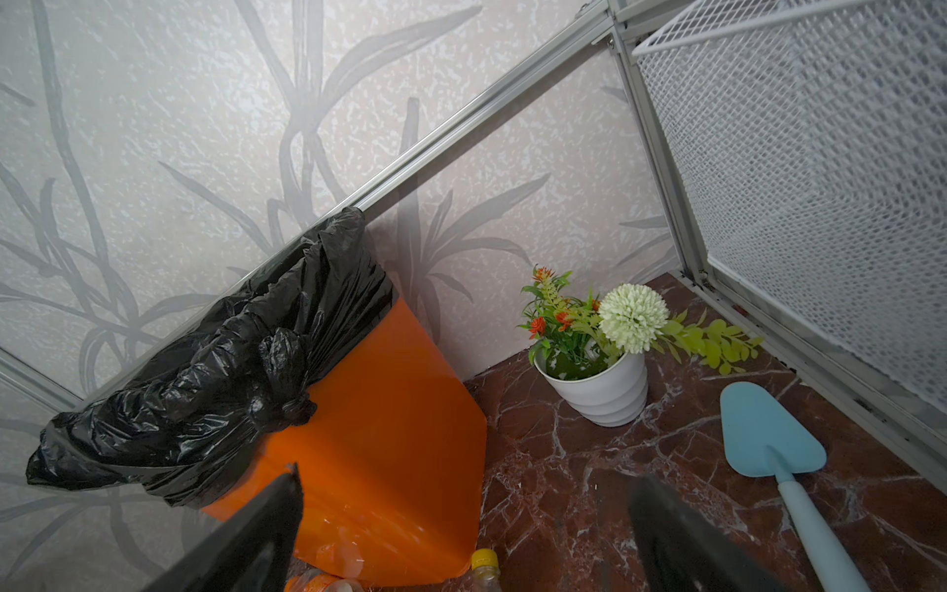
Operator: Which one's nearer to the gripper jaws — the black bag at pixel 172,434 or the light-blue plastic trowel at pixel 767,442?
Robot: The black bag
